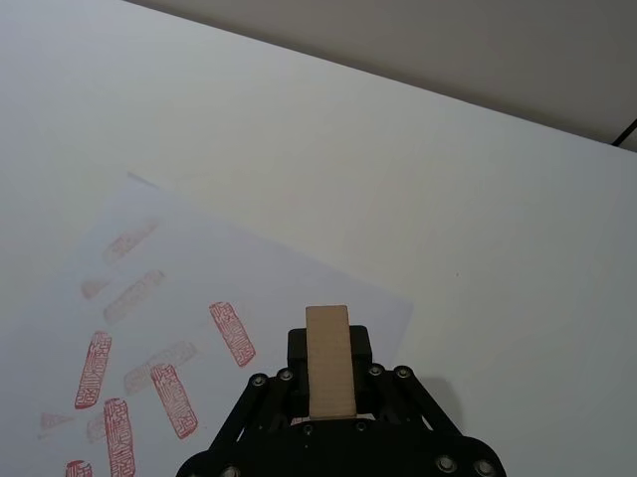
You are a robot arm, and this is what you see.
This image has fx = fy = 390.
Check: the point at (138,25) nearer than 10 centimeters to camera? No.
Check: the point at (203,321) nearer than 38 centimeters to camera? Yes.
Check: the point at (262,269) nearer than 47 centimeters to camera? Yes.
Check: the point at (249,249) nearer than 10 centimeters to camera? No.
Check: the point at (424,78) nearer than 20 centimeters to camera? No.
